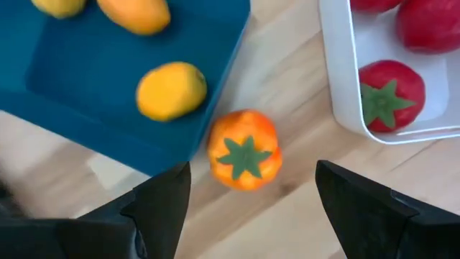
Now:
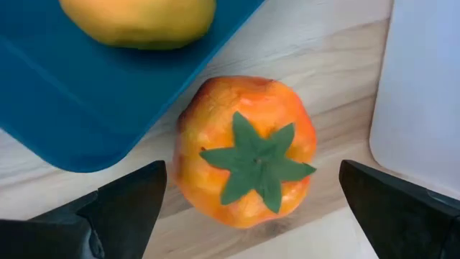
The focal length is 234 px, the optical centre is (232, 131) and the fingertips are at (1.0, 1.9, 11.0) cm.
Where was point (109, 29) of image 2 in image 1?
[162, 116]
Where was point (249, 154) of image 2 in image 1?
[238, 154]
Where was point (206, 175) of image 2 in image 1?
[222, 169]
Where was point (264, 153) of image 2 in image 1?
[245, 152]
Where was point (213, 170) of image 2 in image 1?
[225, 166]
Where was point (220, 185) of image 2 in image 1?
[230, 172]
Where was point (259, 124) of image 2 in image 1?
[237, 139]
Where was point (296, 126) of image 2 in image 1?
[255, 135]
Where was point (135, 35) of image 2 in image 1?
[174, 114]
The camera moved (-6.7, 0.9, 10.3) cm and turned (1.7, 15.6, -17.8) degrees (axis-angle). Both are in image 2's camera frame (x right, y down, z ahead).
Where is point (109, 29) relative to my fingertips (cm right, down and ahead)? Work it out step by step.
In image 1: (162, 116)
Lens distortion: small
Corrected for the turn = (162, 116) rotated by (-1.7, -15.6, 17.8) degrees = (94, 88)
Parallax in y = 88 - 29 = 59 px
Pixels from centre = 88 - 131 = -43 px
Depth = (focal length * move down - pixels from centre * move ahead) / parallax = (234 * 0.9 - (-43) * 10.3) / 59 = (210.6 - (-442.9)) / 59 = 653.5 / 59 = 11.1 cm
Right of the camera = (x - centre x) * depth / focal length = (109 - 232) * 11.1 / 234 = -5.8 cm
Down from the camera = (y - centre y) * depth / focal length = (29 - 131) * 11.1 / 234 = -4.8 cm
Offset = (right, down, depth) - fingertips = (-5.8, -4.8, 11.1) - (1.0, 1.9, 11.0) = (-6.8, -6.7, 0.1) cm
Between the fingers? no
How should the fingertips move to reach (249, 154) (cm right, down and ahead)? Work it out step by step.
In image 1: (238, 154)
Lens distortion: small
Corrected for the turn = (238, 154) rotated by (-1.7, -15.6, 17.8) degrees = (165, 153)
Parallax in x = 165 - 249 = -84 px
Pixels from centre = 165 - 232 = -67 px
Depth = (focal length * move right - pixels from centre * move ahead) / parallax = (234 * (-6.7) - (-67) * 10.3) / (-84) = (-1567.8 - (-690.1)) / (-84) = -877.7 / (-84) = 10.4 cm
Right of the camera = (x - centre x) * depth / focal length = (249 - 232) * 10.4 / 234 = 0.8 cm
Down from the camera = (y - centre y) * depth / focal length = (154 - 131) * 10.4 / 234 = 1.0 cm
Offset = (right, down, depth) - fingertips = (0.8, 1.0, 10.4) - (1.0, 1.9, 11.0) = (-0.2, -0.9, -0.6) cm
Between the fingers? yes
